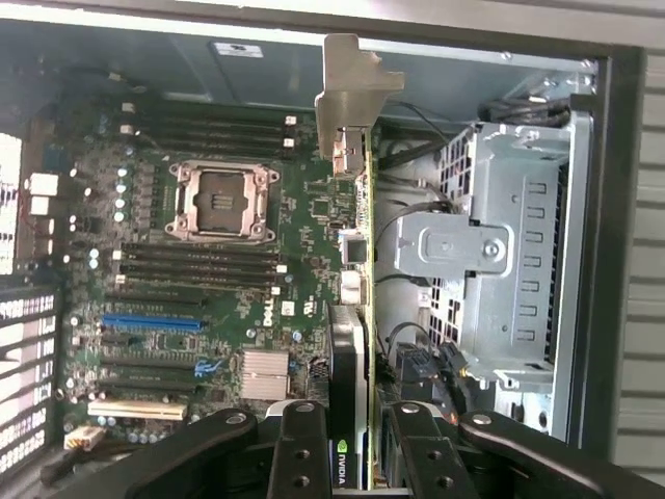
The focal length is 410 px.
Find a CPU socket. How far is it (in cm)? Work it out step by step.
Location: (220, 197)
Edges: (176, 199), (267, 206)
Apparent size = sqrt((267 - 176)**2 + (206 - 199)**2) = 91 px
Physical size ~ 8.5 cm
Distance = focal length * physical size / apparent size = 410 * 8.5 / 91 = 38.3 cm
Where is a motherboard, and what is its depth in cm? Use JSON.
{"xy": [206, 212], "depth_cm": 38.1}
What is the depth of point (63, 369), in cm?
38.0
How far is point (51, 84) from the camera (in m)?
0.330
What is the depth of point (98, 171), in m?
0.379
